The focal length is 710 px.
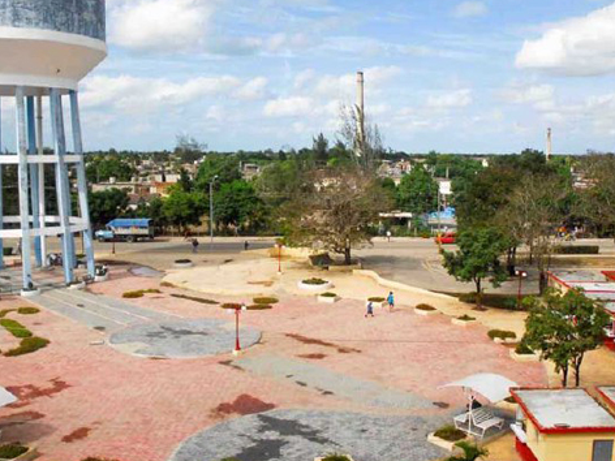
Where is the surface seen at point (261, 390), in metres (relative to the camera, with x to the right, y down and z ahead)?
(-1.82, 6.31, 28.15)

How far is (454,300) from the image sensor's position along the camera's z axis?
44206 millimetres

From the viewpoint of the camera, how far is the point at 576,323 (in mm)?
25477

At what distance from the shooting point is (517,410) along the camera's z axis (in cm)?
2417

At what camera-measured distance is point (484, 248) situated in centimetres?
3996

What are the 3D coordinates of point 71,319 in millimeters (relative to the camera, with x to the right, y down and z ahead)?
(-13131, 4966, 39841)

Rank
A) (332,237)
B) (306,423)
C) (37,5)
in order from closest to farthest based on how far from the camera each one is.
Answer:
1. (306,423)
2. (37,5)
3. (332,237)

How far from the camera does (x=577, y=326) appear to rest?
82.9 feet

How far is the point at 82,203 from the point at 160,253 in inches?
660

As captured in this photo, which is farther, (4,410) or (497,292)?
(497,292)

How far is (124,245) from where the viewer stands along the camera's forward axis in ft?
238

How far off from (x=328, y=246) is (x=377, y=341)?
810 inches

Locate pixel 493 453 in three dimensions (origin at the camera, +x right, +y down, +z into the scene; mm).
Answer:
(5801, 6981, 22098)

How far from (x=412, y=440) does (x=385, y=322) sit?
52.4 feet

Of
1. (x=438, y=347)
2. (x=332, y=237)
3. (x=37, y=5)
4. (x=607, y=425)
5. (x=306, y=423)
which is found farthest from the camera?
(x=332, y=237)

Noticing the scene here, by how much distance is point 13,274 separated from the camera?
52.7 meters

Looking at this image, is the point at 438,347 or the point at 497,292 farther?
the point at 497,292

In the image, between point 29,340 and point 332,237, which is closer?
point 29,340

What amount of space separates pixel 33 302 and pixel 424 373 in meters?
25.9

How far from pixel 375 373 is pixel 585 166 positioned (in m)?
48.9

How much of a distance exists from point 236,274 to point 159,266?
28.0ft

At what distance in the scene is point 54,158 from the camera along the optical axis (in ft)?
156

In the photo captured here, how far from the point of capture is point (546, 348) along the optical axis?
25.4 meters
